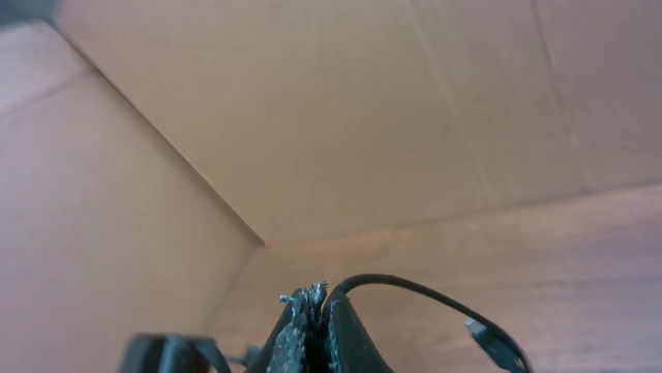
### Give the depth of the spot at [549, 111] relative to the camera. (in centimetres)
~49.3 centimetres

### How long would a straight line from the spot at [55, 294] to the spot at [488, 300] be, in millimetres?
~846 millimetres

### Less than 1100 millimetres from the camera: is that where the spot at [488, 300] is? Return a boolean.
True

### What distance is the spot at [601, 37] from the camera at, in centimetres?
~41.3 centimetres

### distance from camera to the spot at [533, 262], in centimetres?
~51.6 centimetres

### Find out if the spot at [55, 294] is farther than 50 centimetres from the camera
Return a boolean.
True

